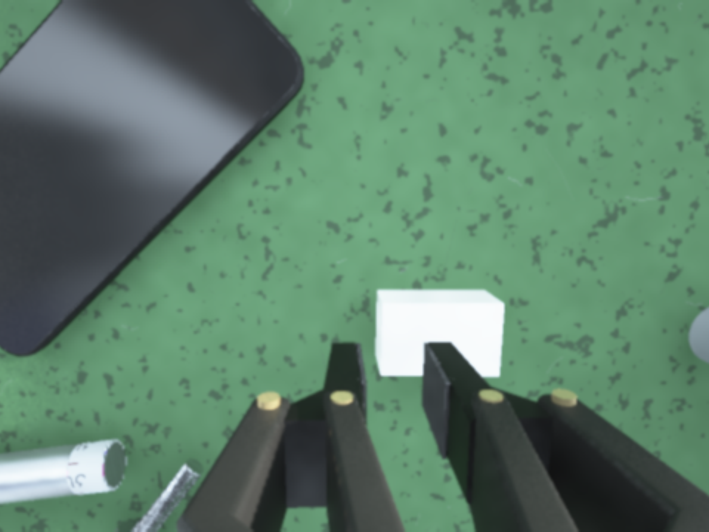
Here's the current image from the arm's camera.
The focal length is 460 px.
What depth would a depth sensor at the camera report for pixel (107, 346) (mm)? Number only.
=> 177
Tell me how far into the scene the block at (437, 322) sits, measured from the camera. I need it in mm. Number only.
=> 160
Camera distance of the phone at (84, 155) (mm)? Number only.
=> 157
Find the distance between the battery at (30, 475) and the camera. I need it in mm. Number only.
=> 167
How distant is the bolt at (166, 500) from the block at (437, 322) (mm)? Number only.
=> 125
